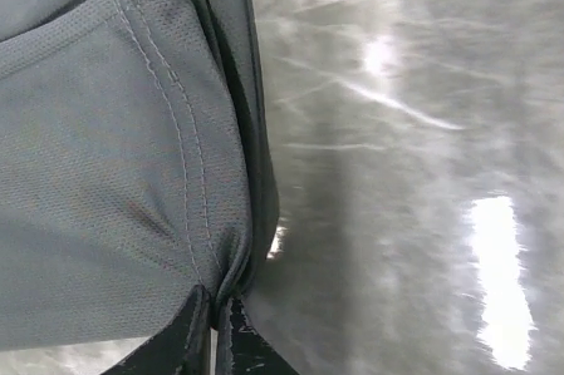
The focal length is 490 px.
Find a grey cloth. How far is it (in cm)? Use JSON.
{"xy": [42, 195], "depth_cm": 16.4}
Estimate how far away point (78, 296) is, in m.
0.169
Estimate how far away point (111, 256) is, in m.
0.162
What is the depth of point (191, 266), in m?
0.154
